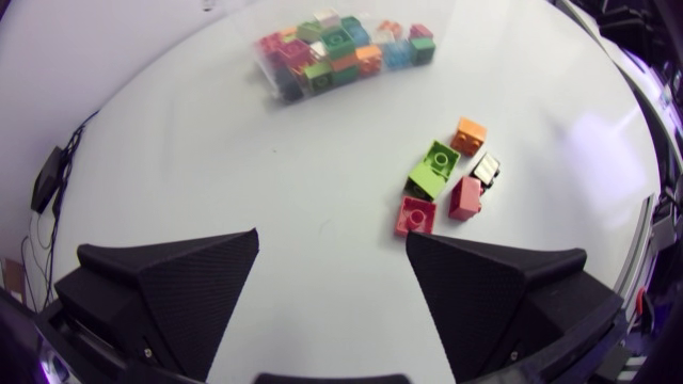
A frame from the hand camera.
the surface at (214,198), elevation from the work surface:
0mm
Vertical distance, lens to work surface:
223mm
